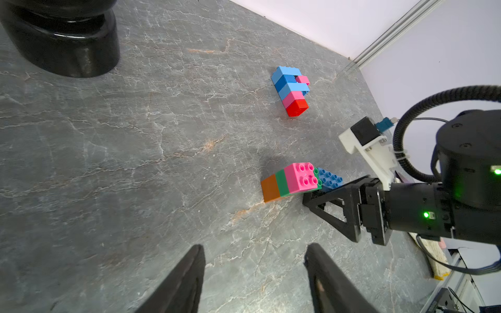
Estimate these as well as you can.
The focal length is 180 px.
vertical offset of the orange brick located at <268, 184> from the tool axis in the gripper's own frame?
down by 6.4 centimeters
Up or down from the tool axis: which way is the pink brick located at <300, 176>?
down
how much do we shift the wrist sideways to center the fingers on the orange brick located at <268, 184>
right by 2.4 centimeters
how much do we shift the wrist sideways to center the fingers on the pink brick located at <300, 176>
right by 5.8 centimeters
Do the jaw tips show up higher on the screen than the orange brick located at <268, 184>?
nope
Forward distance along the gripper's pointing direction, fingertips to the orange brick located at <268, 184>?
14.8 centimeters
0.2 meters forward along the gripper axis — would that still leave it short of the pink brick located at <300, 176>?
nope
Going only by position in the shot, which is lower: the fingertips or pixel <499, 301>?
pixel <499, 301>
